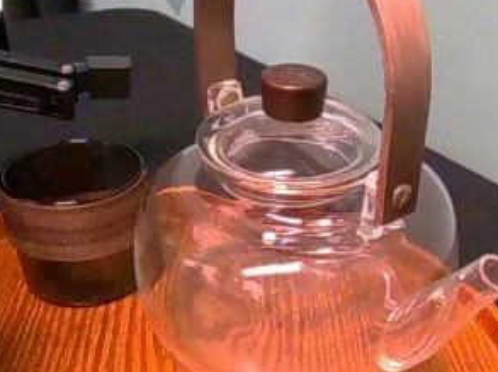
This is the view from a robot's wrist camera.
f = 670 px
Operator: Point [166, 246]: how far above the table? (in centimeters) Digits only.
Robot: 6.3
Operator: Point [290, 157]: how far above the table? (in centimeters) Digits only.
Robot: 9.8
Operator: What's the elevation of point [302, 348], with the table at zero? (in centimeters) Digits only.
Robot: 3.9
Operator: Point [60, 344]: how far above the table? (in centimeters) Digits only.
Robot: 0.0
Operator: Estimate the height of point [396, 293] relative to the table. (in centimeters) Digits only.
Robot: 6.1
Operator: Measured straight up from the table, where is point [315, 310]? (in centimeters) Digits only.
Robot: 5.5
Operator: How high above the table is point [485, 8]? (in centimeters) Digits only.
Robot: 10.8
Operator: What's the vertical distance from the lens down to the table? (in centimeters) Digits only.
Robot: 21.2
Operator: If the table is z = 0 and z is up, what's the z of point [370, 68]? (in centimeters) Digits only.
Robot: 3.8
